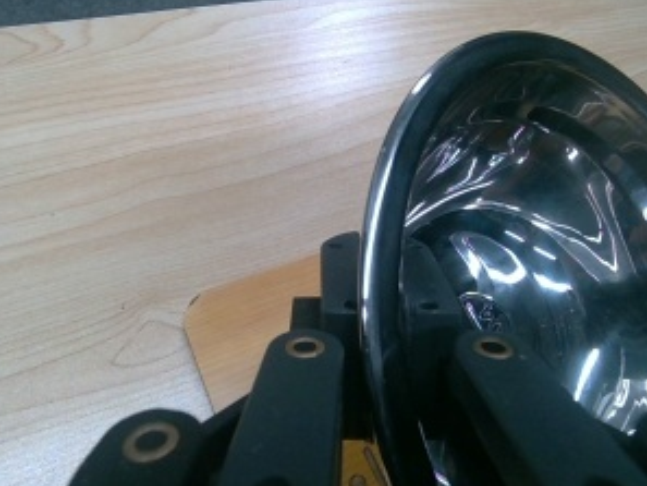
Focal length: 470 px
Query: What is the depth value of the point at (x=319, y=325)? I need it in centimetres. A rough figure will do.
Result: 9 cm
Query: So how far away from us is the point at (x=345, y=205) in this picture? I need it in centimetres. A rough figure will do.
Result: 22 cm
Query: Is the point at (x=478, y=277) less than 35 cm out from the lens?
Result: yes
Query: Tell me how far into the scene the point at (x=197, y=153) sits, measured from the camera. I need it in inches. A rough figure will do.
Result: 9 in
